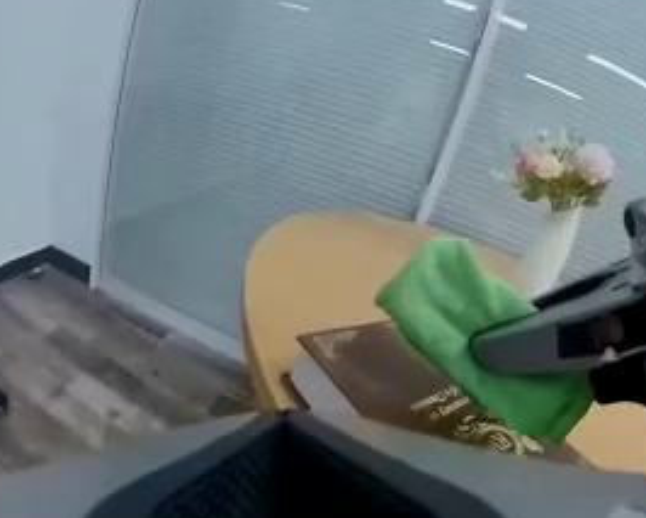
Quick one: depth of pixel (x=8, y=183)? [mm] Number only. 1069
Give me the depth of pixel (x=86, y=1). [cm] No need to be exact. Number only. 101
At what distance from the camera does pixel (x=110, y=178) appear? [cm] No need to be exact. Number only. 123
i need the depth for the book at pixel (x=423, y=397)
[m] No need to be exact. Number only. 0.25
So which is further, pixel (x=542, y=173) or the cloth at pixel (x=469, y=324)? pixel (x=542, y=173)
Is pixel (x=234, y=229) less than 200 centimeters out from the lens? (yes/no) yes
